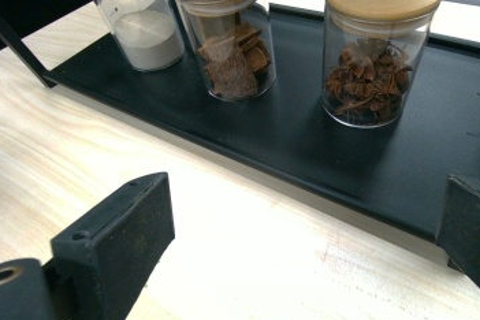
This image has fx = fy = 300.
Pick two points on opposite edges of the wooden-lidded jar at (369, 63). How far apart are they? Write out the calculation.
Physical size ≈ 5.9 cm
Edges: (323, 63), (417, 63)
Size in pixels = 417 - 323 = 94 px
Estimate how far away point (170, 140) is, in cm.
24.2
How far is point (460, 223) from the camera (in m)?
0.084
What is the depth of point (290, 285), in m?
0.166
